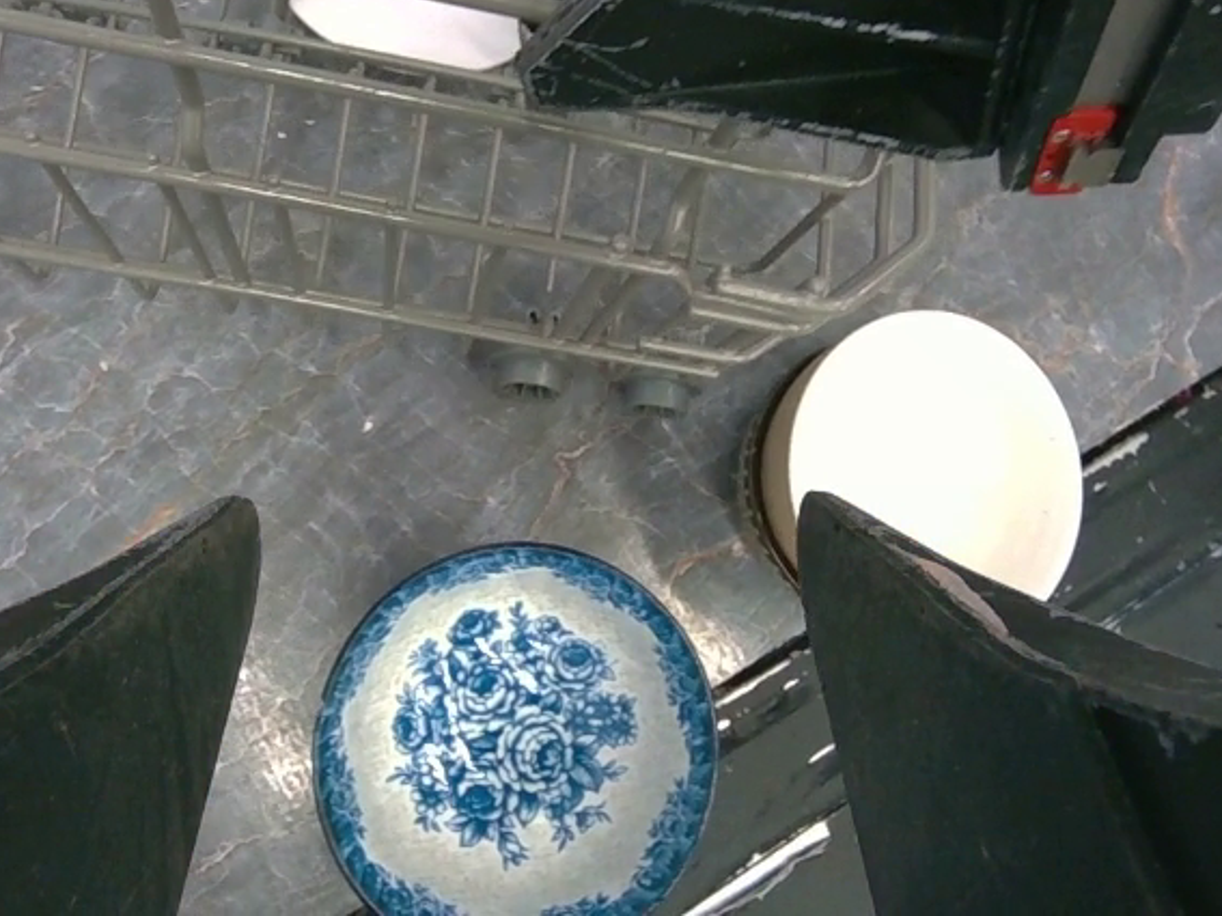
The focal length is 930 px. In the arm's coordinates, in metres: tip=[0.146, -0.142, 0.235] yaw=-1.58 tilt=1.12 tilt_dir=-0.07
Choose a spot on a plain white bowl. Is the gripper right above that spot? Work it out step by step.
Plain white bowl: pixel (923, 447)
Where the gripper would land: (469, 569)
Offset right in the picture: about 0.171 m
Offset up in the picture: about 0.047 m
Picture right, in the arm's axes = (cos(yaw), sin(yaw)) = (cos(-1.58), sin(-1.58)) = (-0.009, -1.000)
Picture up, in the arm's axes = (-sin(yaw), cos(yaw)) = (1.000, -0.009)
Move = offset right * picture right + offset up * picture up = 0.171 * (-0.009, -1.000) + 0.047 * (1.000, -0.009) = (0.045, -0.171) m
New position = tip + move = (0.146, -0.142) + (0.045, -0.171) = (0.191, -0.313) m
Length of the move = sqrt(0.045^2 + (-0.171)^2) = 0.177 m
Lined up (within 0.02 m)? 0.177 >= 0.02, so no
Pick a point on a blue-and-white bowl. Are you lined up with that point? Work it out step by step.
Blue-and-white bowl: pixel (518, 733)
Where the gripper would land: (469, 569)
Offset right in the picture: about 0.020 m
Offset up in the picture: about -0.053 m
Picture right, in the arm's axes = (cos(yaw), sin(yaw)) = (cos(-1.58), sin(-1.58)) = (-0.009, -1.000)
Picture up, in the arm's axes = (-sin(yaw), cos(yaw)) = (1.000, -0.009)
Move = offset right * picture right + offset up * picture up = 0.020 * (-0.009, -1.000) + (-0.053) * (1.000, -0.009) = (-0.053, -0.020) m
New position = tip + move = (0.146, -0.142) + (-0.053, -0.020) = (0.093, -0.162) m
Length of the move = sqrt((-0.053)^2 + (-0.020)^2) = 0.057 m
Lined up (within 0.02 m)? 0.057 >= 0.02, so no
